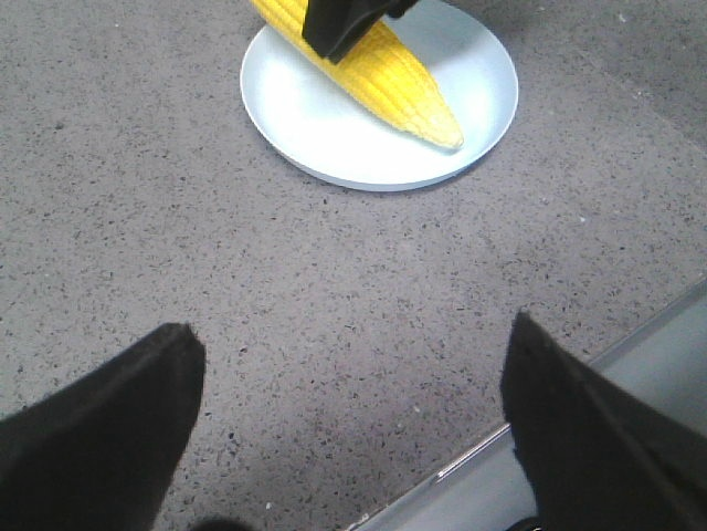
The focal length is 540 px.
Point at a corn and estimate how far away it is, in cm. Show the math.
Location: (379, 72)
Endpoints: (343, 87), (391, 31)
Span in the image = √((391 − 343)² + (87 − 31)²) = 74 px
Physical span ≈ 4.6 cm
Distance from the camera = focal length × physical span ÷ span in the image = 540 × 4.6 ÷ 74 = 33.6 cm
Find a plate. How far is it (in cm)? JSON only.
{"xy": [310, 121], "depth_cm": 36.0}
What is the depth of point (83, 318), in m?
0.285
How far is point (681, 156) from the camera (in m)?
0.357
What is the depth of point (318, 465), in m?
0.250
